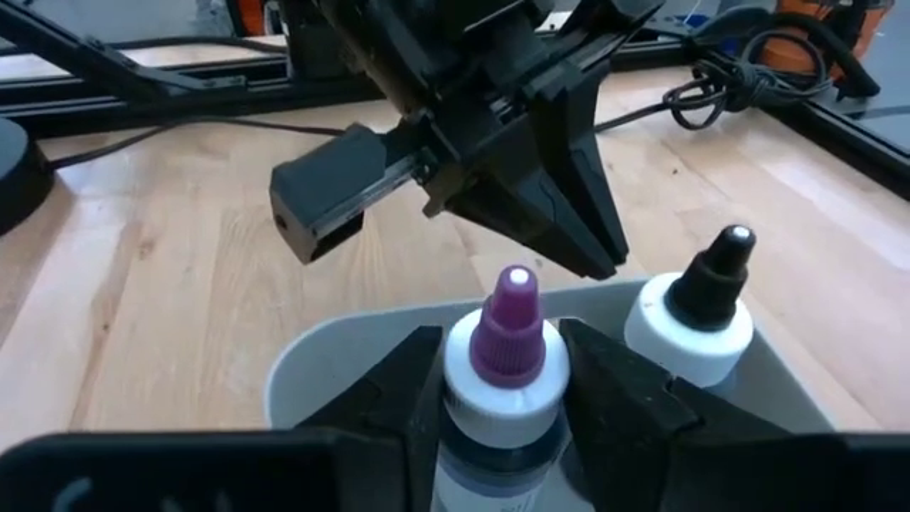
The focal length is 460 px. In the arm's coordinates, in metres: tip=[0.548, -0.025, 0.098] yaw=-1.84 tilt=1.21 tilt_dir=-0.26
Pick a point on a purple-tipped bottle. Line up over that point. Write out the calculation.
Purple-tipped bottle: pixel (508, 354)
Going straight down, the gripper lands at: (490, 499)
Offset right in the image: about -0.001 m
Offset up in the image: about -0.016 m (measured in the arm's xy plane; from this camera angle, the point appears above the landing spot)
Image right, in the arm's axes = (cos(yaw), sin(yaw)) = (cos(-1.84), sin(-1.84)) = (-0.266, -0.964)
Image up, in the arm's axes = (-sin(yaw), cos(yaw)) = (0.964, -0.266)
Move = offset right * image right + offset up * image up = -0.001 * (-0.266, -0.964) + (-0.016) * (0.964, -0.266) = (-0.015, 0.005) m
Goal = tip + move = (0.548, -0.025) + (-0.015, 0.005) = (0.533, -0.020) m
Distance to move = sqrt((-0.015)^2 + 0.005^2) = 0.016 m
Already lined up (within 0.02 m)? 0.016 < 0.02, so yes
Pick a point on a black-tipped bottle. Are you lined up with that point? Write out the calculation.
Black-tipped bottle: pixel (694, 316)
Going straight down, the gripper lands at: (490, 499)
Offset right in the image: about 0.045 m
Offset up in the image: about 0.002 m
Image right, in the arm's axes = (cos(yaw), sin(yaw)) = (cos(-1.84), sin(-1.84)) = (-0.266, -0.964)
Image up, in the arm's axes = (-sin(yaw), cos(yaw)) = (0.964, -0.266)
Move = offset right * image right + offset up * image up = 0.045 * (-0.266, -0.964) + 0.002 * (0.964, -0.266) = (-0.010, -0.044) m
Goal = tip + move = (0.548, -0.025) + (-0.010, -0.044) = (0.538, -0.069) m
Distance to move = sqrt((-0.010)^2 + (-0.044)^2) = 0.045 m
Lined up (within 0.02 m)? 0.045 >= 0.02, so no
